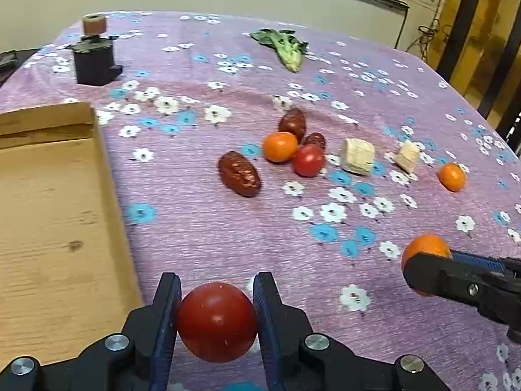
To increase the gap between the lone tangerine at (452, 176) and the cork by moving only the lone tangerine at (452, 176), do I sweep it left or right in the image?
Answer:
right
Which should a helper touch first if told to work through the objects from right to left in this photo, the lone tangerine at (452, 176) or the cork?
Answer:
the lone tangerine
